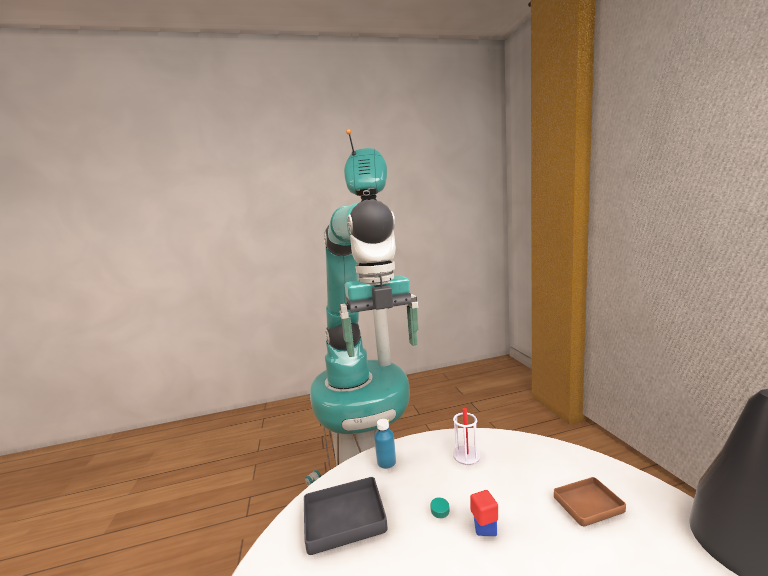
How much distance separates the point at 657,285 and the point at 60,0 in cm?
341.6

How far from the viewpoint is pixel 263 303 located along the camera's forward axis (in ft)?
8.776

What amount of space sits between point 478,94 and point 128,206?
274.6 centimetres

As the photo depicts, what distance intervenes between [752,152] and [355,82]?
7.463 feet

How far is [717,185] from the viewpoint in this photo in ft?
4.406

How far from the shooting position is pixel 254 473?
6.632 ft

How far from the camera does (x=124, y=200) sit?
2.334 meters

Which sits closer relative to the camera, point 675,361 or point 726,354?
point 726,354

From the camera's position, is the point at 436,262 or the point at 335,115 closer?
the point at 335,115

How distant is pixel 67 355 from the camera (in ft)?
7.927

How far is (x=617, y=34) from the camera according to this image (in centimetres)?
164.9

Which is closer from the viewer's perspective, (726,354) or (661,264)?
(726,354)

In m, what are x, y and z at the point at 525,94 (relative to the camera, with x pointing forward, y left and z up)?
(2.609, -1.075, 1.470)

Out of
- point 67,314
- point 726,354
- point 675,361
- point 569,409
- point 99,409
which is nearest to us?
point 726,354

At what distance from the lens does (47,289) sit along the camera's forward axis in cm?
231.8

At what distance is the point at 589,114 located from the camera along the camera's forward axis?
6.038 ft

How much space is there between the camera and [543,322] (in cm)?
230.7

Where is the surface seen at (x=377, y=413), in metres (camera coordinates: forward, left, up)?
(1.123, 0.021, -0.410)

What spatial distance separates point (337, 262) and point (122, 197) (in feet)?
7.128

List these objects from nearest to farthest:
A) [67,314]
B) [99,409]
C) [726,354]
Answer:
[726,354] → [67,314] → [99,409]

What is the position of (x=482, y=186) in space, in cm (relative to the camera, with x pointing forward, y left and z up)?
(294.0, -84.3, 86.9)

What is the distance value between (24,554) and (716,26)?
371.0 cm

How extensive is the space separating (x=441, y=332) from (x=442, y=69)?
2.150 metres
